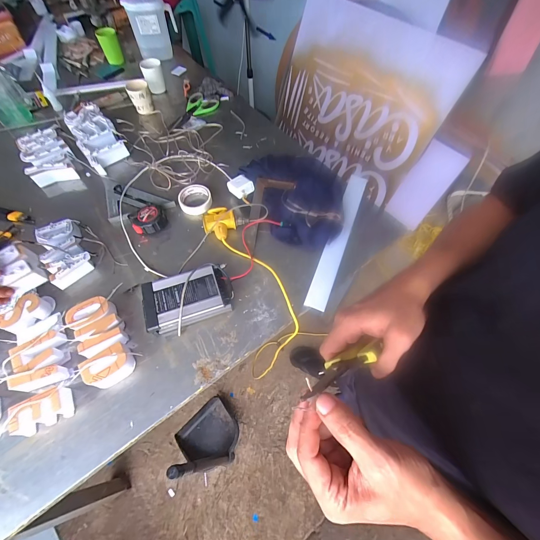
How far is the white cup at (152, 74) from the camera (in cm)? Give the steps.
Edge pixels: (149, 58), (157, 94)
Physical span ≈ 14.9 cm
Span in pixels = sqrt((157 - 149)^2 + (94 - 58)^2) = 37 px
Focal length ≈ 280 px
Distance = focal length * physical span / span in pixels = 280 * 14.9 / 37 = 112.8 cm
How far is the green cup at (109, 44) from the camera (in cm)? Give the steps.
Edge pixels: (103, 27), (117, 66)
Physical span ≈ 18.6 cm
Span in pixels = sqrt((117 - 103)^2 + (66 - 27)^2) = 41 px
Distance = focal length * physical span / span in pixels = 280 * 18.6 / 41 = 127.0 cm
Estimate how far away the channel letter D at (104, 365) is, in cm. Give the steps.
Edge pixels: (83, 382), (133, 354)
Physical span ≈ 11.5 cm
Span in pixels = sqrt((133 - 83)^2 + (382 - 354)^2) = 57 px
Distance = focal length * physical span / span in pixels = 280 * 11.5 / 57 = 56.5 cm
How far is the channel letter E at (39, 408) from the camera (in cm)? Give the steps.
Edge pixels: (3, 430), (73, 397)
Physical span ≈ 14.4 cm
Span in pixels = sqrt((73 - 3)^2 + (430 - 397)^2) = 77 px
Distance = focal length * physical span / span in pixels = 280 * 14.4 / 77 = 52.4 cm
